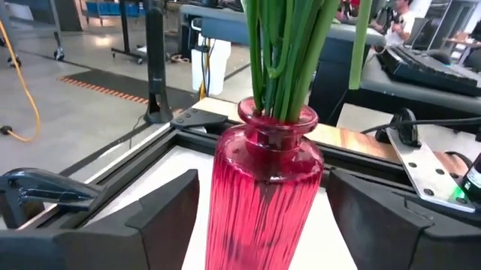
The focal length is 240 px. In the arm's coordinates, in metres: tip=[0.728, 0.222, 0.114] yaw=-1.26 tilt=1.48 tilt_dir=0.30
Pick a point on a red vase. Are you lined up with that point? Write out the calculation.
Red vase: pixel (264, 190)
Going straight down, the gripper lands at: (265, 179)
Error right in the image ≈ -0.002 m
Error up in the image ≈ -0.015 m
Image right, in the arm's axes = (cos(yaw), sin(yaw)) = (cos(-1.26), sin(-1.26)) = (0.306, -0.952)
Image up, in the arm's axes = (-sin(yaw), cos(yaw)) = (0.952, 0.306)
Move = error right × image right + error up × image up = -0.002 × (0.306, -0.952) + (-0.015) × (0.952, 0.306) = (-0.015, -0.003) m
Goal = tip + move = (0.728, 0.222) + (-0.015, -0.003) = (0.713, 0.219) m
Length of the move = √((-0.015)² + (-0.003)²) = 0.015 m
Lined up (within 0.02 m)? 0.015 < 0.02, so yes
